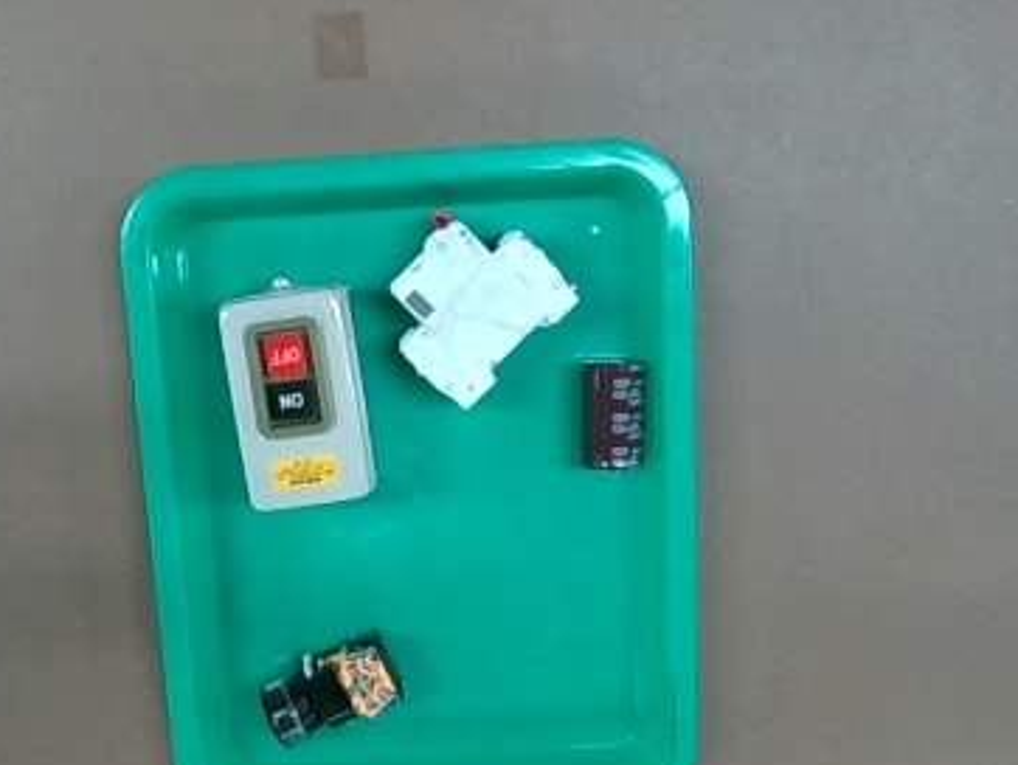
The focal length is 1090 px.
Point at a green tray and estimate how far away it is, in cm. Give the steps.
Position in the image: (552, 589)
Edge pixels: (144, 499), (695, 475)
Size in pixels = sqrt((695 - 144)**2 + (499 - 475)**2) = 552 px
Real size ~ 26.2 cm
Depth = focal length * real size / size in pixels = 1090 * 26.2 / 552 = 51.7 cm
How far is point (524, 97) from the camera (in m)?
0.509
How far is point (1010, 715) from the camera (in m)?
0.561
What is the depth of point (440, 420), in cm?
54.0
